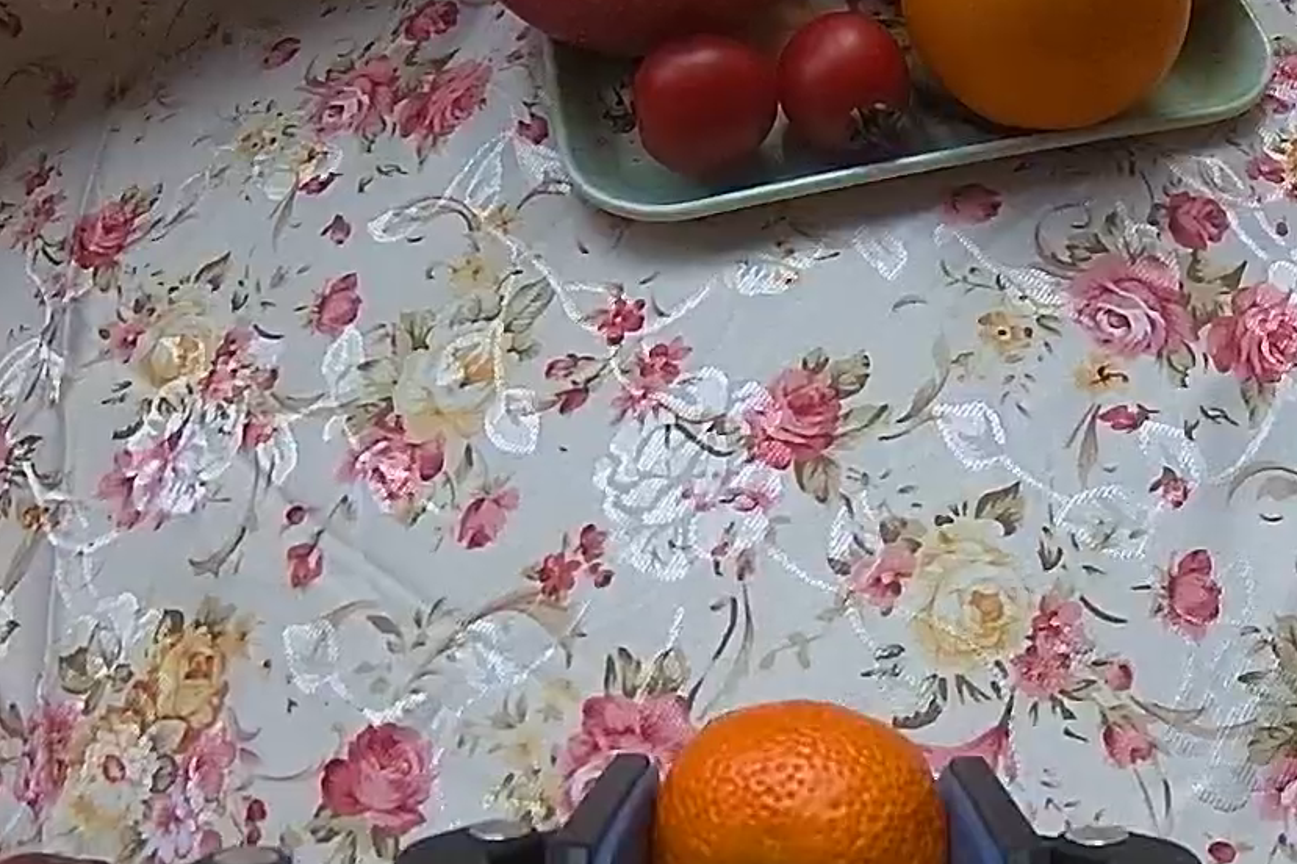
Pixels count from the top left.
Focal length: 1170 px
Q1. Would the mandarin at (795, 825) take up less of the picture if it were relocated to the tomato at (700, 90)'s position?
A1. yes

Q2. The pale green tray at (1221, 69) gets reached by a sideways scan starting at the image centre if the scan goes which way, left or right?
A2. right

Q3. If the pale green tray at (1221, 69) slid sideways at a constant speed, which way, left or right, would get it out of the photo sooner?
A3. right

Q4. If the screen darkens row by row starting at the bottom, which of the mandarin at (795, 825) or the tomato at (700, 90) goes dark first?
A4. the mandarin

Q5. Using screen coordinates where y increases downward, is the dy needed to move a cursor from the mandarin at (795, 825) to the tomato at (700, 90) negative or positive?
A5. negative

Q6. If the mandarin at (795, 825) and the tomato at (700, 90) were lined up directly in front of the lens without changing how far each is from it, which would stay fully visible, the mandarin at (795, 825) or the tomato at (700, 90)?
A6. the mandarin

